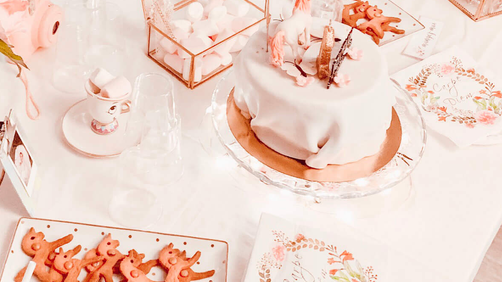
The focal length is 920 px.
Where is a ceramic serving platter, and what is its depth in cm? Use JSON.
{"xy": [157, 274], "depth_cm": 129.7}
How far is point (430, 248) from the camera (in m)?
1.35
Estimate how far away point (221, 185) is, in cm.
142.3
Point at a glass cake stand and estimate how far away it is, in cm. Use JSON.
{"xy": [328, 188], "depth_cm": 134.5}
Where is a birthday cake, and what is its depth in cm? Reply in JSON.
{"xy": [315, 90], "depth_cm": 134.2}
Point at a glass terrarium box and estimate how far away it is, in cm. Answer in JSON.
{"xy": [192, 7], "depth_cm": 162.7}
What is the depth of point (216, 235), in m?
1.35
